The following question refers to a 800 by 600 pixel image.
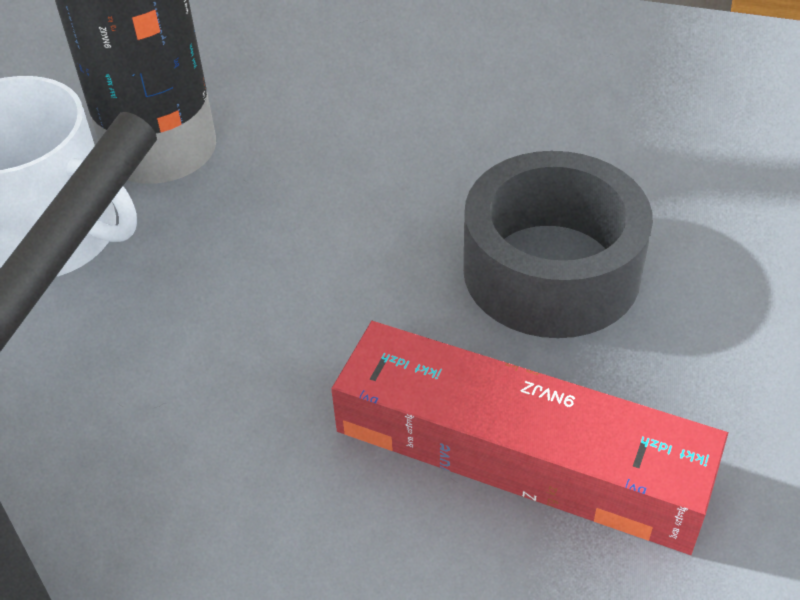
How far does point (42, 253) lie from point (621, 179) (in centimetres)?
32.3

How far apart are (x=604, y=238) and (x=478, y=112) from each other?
5.86 inches

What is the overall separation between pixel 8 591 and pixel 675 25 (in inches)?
24.29

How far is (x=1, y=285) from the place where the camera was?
0.47 meters

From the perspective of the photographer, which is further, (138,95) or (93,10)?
(138,95)

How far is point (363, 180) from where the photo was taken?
0.70m

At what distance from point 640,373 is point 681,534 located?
10.9cm

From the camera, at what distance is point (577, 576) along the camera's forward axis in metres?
0.51

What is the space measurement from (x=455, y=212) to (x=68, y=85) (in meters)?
0.31

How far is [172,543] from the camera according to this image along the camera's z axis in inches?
20.67

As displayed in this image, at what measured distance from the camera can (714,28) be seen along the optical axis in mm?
798

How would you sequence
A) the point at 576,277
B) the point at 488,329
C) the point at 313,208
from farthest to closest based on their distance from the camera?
the point at 313,208
the point at 488,329
the point at 576,277

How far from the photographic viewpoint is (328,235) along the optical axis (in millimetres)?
664

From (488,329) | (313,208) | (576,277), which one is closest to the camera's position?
(576,277)

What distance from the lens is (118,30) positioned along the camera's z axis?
2.016 feet

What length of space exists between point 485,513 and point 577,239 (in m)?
0.20

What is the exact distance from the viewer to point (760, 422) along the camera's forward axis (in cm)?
56.2

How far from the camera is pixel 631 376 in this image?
585mm

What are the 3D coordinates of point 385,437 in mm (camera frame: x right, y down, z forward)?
(-7, 70, 549)

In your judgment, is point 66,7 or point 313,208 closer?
point 66,7

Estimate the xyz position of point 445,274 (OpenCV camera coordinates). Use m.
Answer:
(0.027, -0.015, 0.640)

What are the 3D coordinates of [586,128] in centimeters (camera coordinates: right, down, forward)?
(12.6, -11.6, 72.6)
